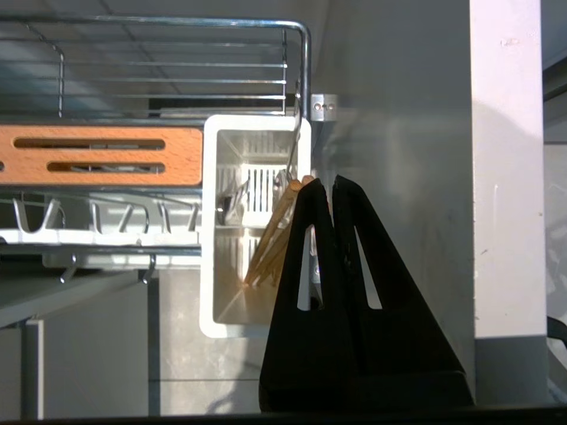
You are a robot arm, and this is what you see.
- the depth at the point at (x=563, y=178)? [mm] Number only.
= 850
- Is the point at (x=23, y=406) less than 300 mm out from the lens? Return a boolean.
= false
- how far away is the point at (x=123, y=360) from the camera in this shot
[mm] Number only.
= 625
